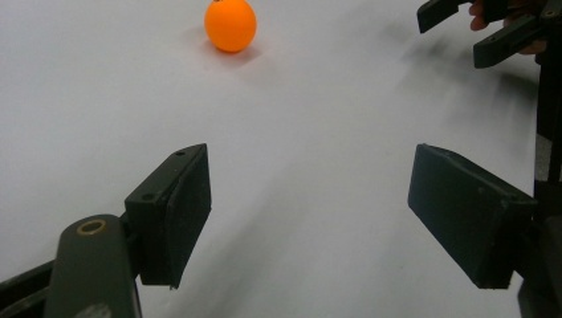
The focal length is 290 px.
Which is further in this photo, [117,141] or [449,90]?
[449,90]

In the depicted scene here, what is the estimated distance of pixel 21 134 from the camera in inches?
6.11

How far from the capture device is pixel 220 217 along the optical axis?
0.492ft

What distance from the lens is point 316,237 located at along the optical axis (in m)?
0.154

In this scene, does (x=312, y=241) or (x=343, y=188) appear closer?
(x=312, y=241)

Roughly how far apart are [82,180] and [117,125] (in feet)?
0.130

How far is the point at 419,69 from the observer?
282 millimetres

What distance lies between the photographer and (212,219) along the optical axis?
5.86 inches

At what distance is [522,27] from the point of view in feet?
0.669

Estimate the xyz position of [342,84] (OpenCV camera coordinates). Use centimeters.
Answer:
(5.2, -6.3, 24.1)

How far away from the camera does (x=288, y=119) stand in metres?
0.202

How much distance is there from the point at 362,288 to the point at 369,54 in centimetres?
21.9

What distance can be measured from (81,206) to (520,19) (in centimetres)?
30.9

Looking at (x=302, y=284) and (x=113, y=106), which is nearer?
(x=302, y=284)

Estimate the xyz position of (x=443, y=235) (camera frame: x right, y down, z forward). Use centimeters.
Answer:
(4.8, 2.3, 8.5)

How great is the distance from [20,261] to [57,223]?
0.062 ft

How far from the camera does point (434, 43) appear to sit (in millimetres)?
321
